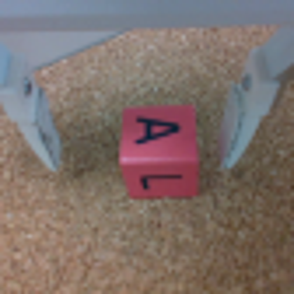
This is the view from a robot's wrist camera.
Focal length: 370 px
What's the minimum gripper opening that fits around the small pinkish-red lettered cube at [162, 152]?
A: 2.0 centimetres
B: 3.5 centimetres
B: 3.5 centimetres
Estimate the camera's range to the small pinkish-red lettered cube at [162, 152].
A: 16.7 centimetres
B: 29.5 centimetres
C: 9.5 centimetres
A: 16.7 centimetres
